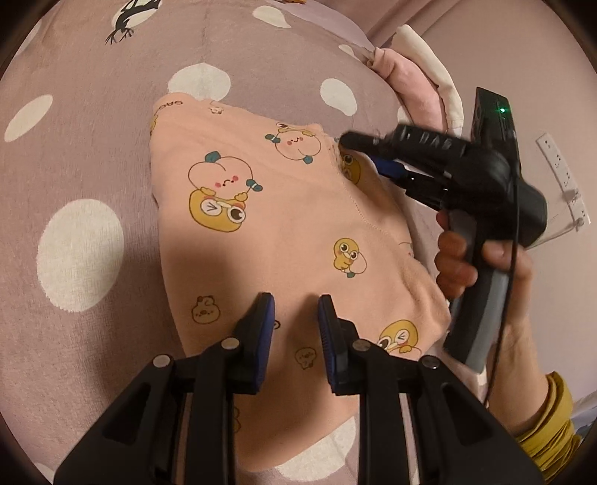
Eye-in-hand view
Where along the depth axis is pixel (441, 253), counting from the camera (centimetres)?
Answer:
14.5
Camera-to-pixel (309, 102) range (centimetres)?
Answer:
24.2
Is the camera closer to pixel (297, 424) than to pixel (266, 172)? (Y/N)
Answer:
Y
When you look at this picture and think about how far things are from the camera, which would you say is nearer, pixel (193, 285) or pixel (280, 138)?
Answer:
pixel (193, 285)
